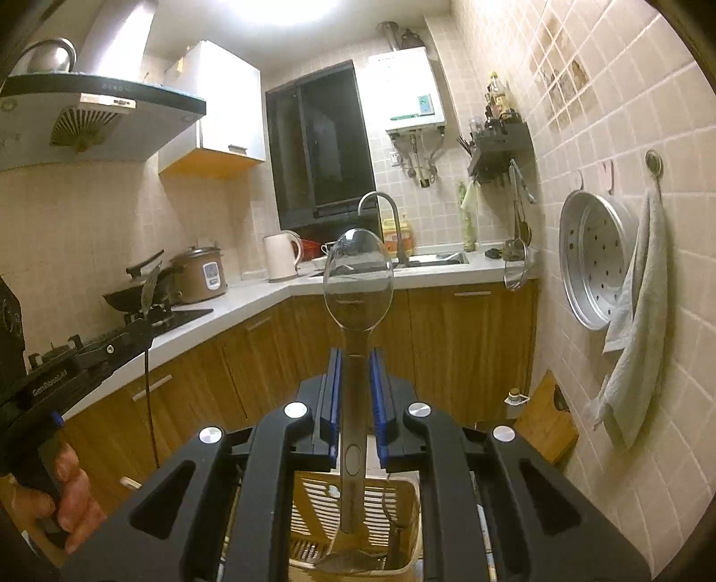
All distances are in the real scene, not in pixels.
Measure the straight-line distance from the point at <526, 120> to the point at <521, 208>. approximately 31.3 centimeters
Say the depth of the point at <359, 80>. approximately 137.0 centimeters
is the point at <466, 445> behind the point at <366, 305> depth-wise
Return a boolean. false
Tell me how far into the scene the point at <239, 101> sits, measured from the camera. approximately 114.1 centimeters
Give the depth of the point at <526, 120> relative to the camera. approximately 64.3 centimeters
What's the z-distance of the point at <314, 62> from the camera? approximately 141.1 centimeters
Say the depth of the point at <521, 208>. approximately 78.8 centimeters
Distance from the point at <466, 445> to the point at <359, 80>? approximately 189.6 centimeters
